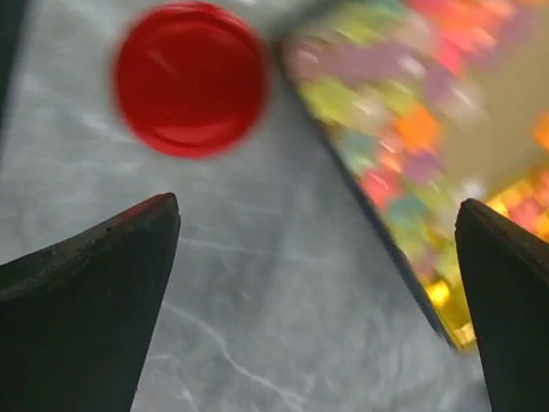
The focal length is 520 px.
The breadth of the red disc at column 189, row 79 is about 6cm.
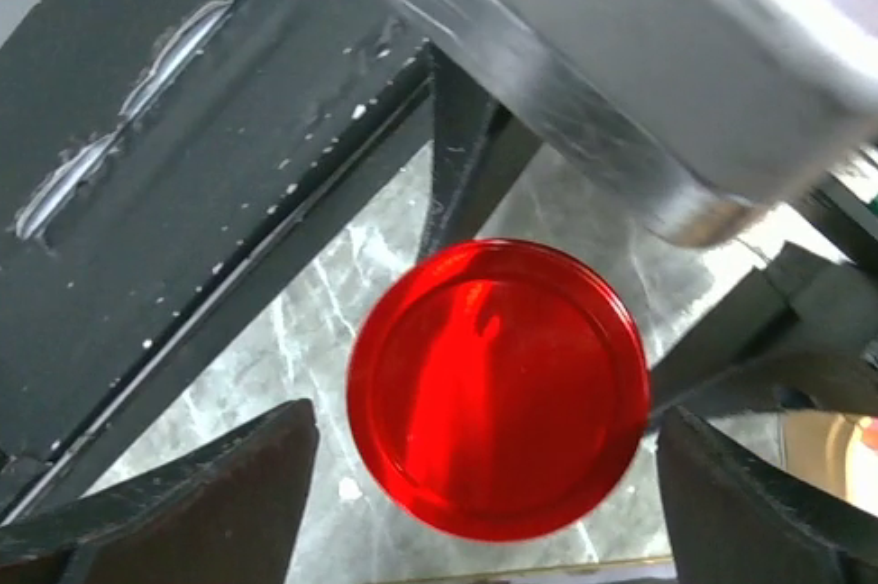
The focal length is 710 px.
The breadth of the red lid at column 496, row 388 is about 6cm.
